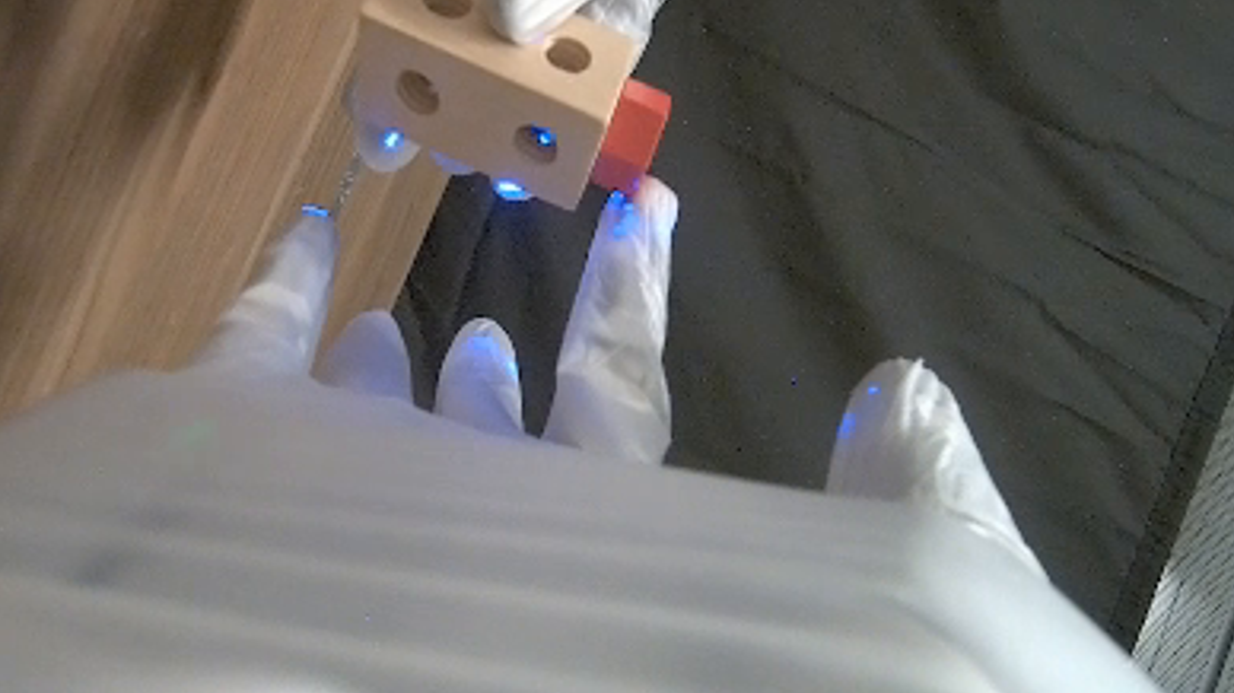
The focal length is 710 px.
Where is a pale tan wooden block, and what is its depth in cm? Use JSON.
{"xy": [472, 90], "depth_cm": 16.4}
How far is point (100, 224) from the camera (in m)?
0.27
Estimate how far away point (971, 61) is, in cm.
75.0
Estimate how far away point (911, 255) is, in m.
0.74
